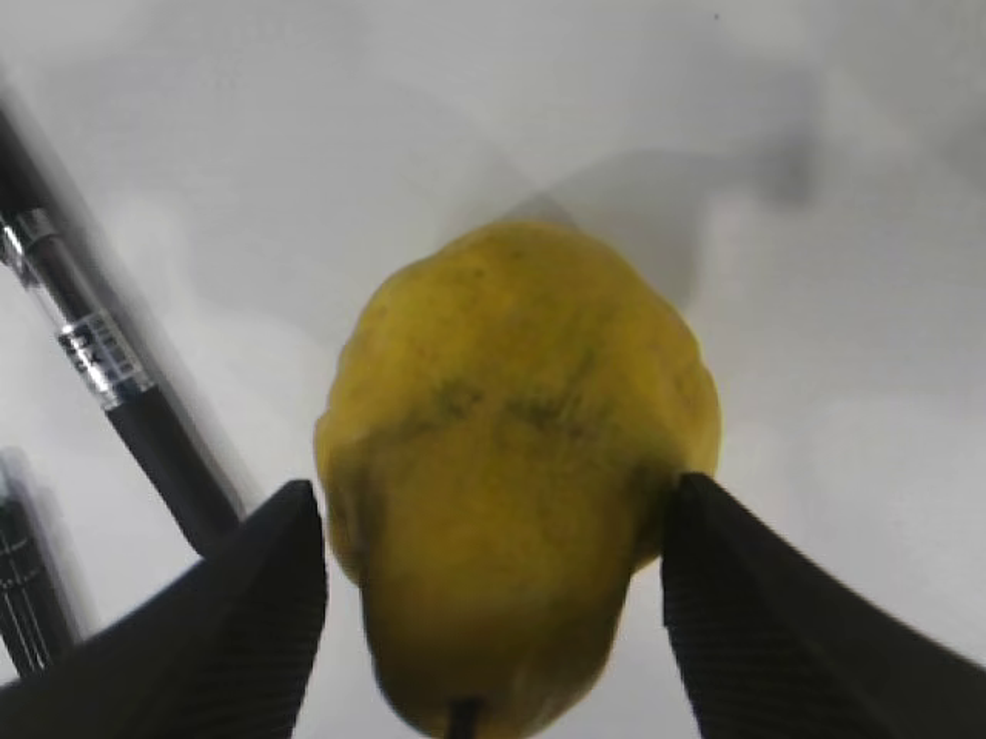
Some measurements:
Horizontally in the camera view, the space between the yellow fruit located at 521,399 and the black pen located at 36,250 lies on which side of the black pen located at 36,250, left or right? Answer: right
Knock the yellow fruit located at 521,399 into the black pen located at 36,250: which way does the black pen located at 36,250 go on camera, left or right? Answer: left
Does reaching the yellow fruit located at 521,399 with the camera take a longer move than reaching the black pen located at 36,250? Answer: no
